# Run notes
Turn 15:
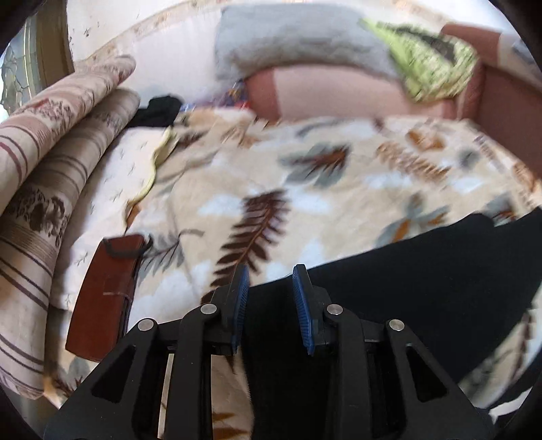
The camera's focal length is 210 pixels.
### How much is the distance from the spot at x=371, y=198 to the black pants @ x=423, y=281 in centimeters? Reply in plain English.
About 13.0cm.

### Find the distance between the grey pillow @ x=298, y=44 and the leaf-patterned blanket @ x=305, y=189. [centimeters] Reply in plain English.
~48.9cm

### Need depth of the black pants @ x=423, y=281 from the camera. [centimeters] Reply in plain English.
13.1cm, roughly.

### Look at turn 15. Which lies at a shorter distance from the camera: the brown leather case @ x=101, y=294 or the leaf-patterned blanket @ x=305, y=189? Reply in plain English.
The brown leather case is nearer.

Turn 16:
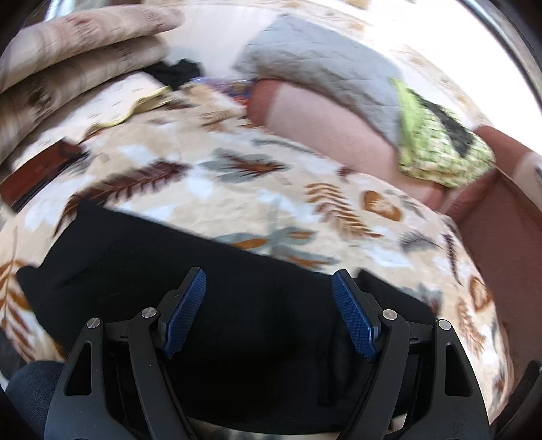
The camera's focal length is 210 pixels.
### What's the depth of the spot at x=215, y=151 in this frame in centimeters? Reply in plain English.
It's about 35.2cm away.

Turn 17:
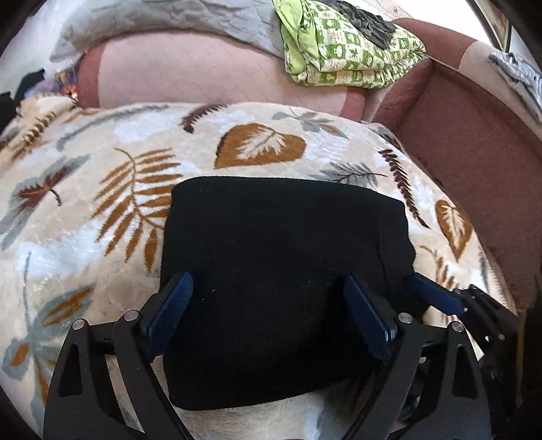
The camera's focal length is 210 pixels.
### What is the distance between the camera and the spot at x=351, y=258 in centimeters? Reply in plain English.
About 13.9cm from the camera.

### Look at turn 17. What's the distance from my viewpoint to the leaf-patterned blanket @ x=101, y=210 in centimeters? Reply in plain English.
14.5cm from the camera.

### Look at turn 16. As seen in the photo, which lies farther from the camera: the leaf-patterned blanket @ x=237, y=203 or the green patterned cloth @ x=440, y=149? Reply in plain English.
It's the green patterned cloth.

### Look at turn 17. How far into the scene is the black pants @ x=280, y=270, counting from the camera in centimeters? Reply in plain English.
It's 12.8cm away.

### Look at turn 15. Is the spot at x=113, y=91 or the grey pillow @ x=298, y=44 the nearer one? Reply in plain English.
It's the spot at x=113, y=91.

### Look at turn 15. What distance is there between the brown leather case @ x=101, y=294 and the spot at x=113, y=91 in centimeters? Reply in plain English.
Around 49.7cm.

